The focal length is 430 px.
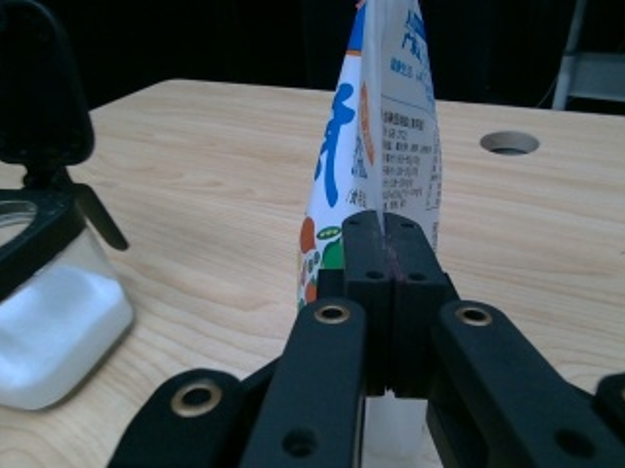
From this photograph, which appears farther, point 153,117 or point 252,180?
point 153,117

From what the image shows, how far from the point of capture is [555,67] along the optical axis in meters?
1.395

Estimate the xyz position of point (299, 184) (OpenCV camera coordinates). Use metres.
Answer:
(-0.010, -0.042, 0.358)

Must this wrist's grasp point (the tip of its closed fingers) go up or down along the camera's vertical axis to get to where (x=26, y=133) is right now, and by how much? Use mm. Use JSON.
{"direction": "up", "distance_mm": 57}

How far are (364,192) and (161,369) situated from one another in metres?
0.160

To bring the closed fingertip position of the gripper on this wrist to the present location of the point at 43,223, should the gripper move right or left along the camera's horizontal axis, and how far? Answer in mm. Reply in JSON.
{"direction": "left", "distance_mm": 134}

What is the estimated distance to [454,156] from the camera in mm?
358

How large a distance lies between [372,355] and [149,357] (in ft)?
0.600

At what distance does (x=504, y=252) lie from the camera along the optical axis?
253 millimetres

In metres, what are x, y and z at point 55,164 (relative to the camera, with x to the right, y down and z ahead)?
(-0.131, -0.035, 0.226)

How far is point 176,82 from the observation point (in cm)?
67.7

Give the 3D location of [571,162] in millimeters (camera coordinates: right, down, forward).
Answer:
(207, -57, 324)

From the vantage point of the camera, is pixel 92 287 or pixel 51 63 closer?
pixel 51 63

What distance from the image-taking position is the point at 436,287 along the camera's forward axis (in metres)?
0.077

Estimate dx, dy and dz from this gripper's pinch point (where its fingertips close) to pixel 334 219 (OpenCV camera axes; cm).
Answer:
(-1.0, -1.1, 2.0)

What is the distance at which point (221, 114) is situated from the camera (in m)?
0.526

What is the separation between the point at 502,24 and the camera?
54.74 inches

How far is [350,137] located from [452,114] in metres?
0.349

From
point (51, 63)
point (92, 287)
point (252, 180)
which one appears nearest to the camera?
point (51, 63)

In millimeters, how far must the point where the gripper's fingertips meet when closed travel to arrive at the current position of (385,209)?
19

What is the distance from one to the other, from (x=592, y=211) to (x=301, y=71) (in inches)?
52.30

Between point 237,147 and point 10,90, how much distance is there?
239 millimetres

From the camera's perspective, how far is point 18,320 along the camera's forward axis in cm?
20.2

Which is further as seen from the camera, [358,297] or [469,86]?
[469,86]

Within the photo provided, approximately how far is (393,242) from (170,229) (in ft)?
0.879

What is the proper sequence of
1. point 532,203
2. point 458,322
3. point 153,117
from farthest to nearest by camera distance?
1. point 153,117
2. point 532,203
3. point 458,322

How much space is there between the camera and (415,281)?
0.255 feet
